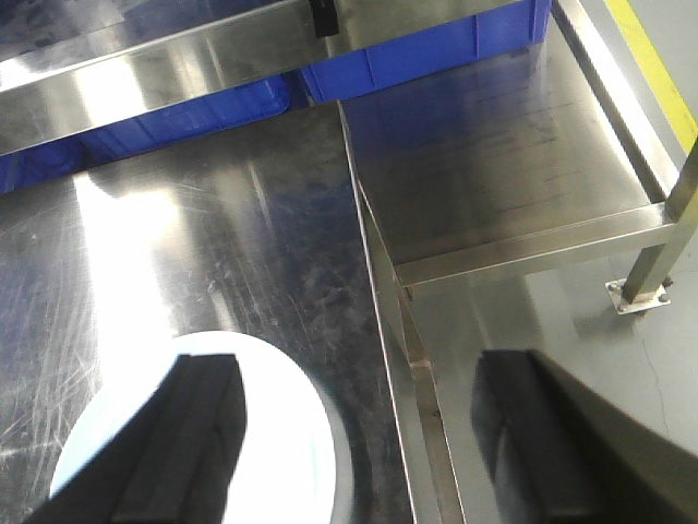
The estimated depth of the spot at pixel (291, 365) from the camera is 0.34 meters.
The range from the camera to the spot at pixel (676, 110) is 1.31 meters.
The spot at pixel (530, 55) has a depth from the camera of 1.00 meters.
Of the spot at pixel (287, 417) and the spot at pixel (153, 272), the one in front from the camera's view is the spot at pixel (287, 417).
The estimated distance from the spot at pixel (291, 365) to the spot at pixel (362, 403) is 0.05 meters.
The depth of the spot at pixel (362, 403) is 0.34 meters.
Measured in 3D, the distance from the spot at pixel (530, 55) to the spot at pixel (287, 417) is 0.89 meters.
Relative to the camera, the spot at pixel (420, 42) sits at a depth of 0.96 meters.
